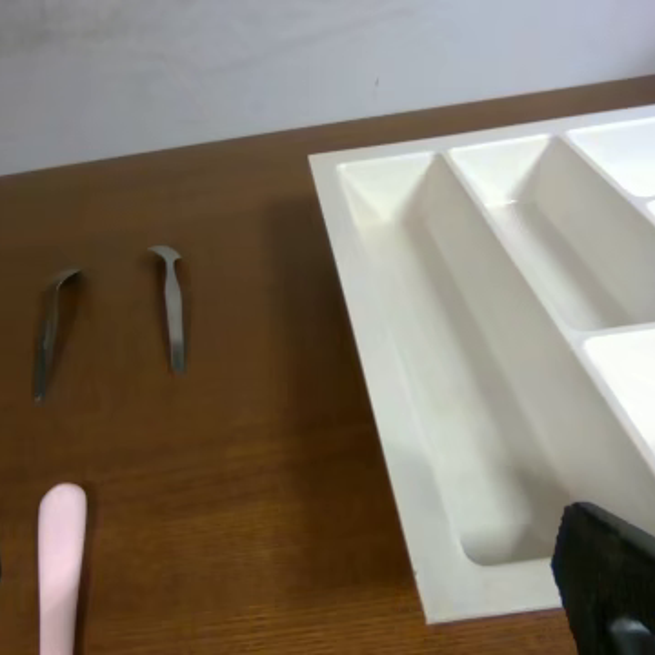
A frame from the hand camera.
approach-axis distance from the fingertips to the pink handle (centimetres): 14
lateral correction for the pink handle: left
